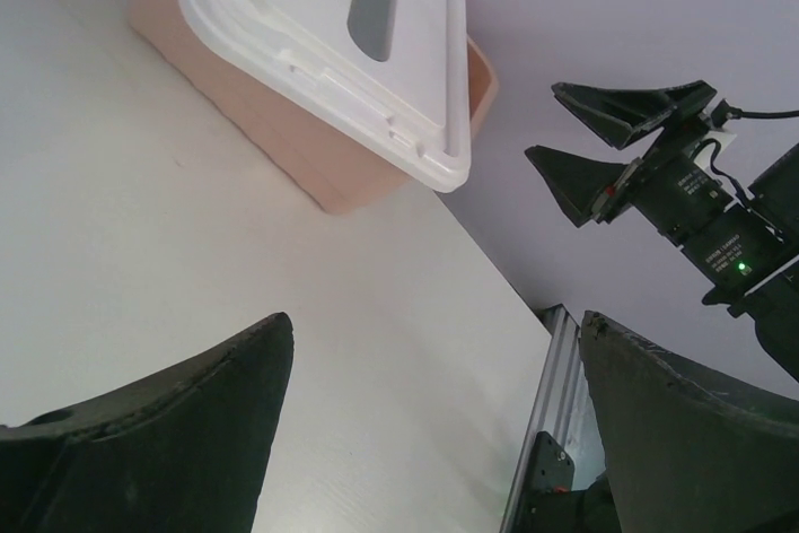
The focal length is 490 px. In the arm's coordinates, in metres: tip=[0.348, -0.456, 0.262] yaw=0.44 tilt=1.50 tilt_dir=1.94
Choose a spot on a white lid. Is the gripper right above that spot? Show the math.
White lid: pixel (309, 41)
Where the gripper would land: (160, 452)
Gap right in the picture ≈ -0.032 m (as if seen from straight overhead; perspective puts the point's pixel right of the landing spot)
Gap up in the picture ≈ 0.205 m
Picture right, in the arm's axes = (cos(yaw), sin(yaw)) = (cos(0.44), sin(0.44)) = (0.905, 0.426)
Picture up, in the arm's axes = (-sin(yaw), cos(yaw)) = (-0.426, 0.905)
Move = gap right × picture right + gap up × picture up = -0.032 × (0.905, 0.426) + 0.205 × (-0.426, 0.905) = (-0.116, 0.172) m
New position = tip + move = (0.348, -0.456) + (-0.116, 0.172) = (0.232, -0.284) m
Length of the move = √((-0.116)² + 0.172²) = 0.207 m
Lined up (within 0.02 m)? 0.207 ≥ 0.02, so no
